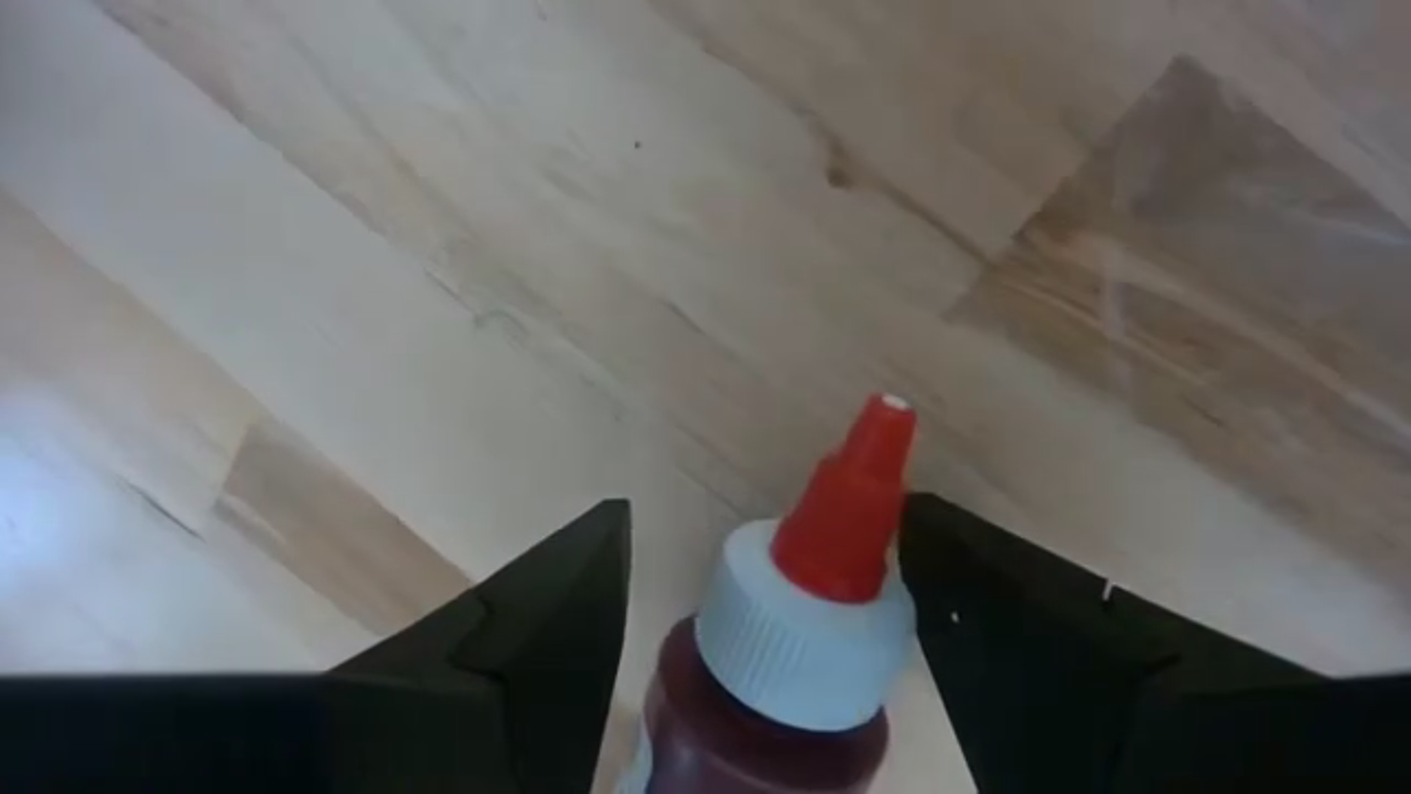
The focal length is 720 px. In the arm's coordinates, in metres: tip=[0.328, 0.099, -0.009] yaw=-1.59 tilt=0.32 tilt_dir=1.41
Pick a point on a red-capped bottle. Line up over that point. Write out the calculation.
Red-capped bottle: pixel (796, 629)
Going straight down, the gripper lands at: (776, 529)
Offset right in the picture ≈ 0.008 m
Offset up in the picture ≈ -0.003 m
Picture right, in the arm's axes = (cos(yaw), sin(yaw)) = (cos(-1.59), sin(-1.59)) = (-0.019, -1.000)
Picture up, in the arm's axes = (-sin(yaw), cos(yaw)) = (1.000, -0.019)
Move = offset right · picture right + offset up · picture up = 0.008 · (-0.019, -1.000) + (-0.003) · (1.000, -0.019) = (-0.003, -0.008) m
Target = tip + move = (0.328, 0.099) + (-0.003, -0.008) = (0.325, 0.091) m
Length of the move = √((-0.003)² + (-0.008)²) = 0.009 m
Lined up before the move (within 0.02 m)? 0.009 < 0.02, so yes
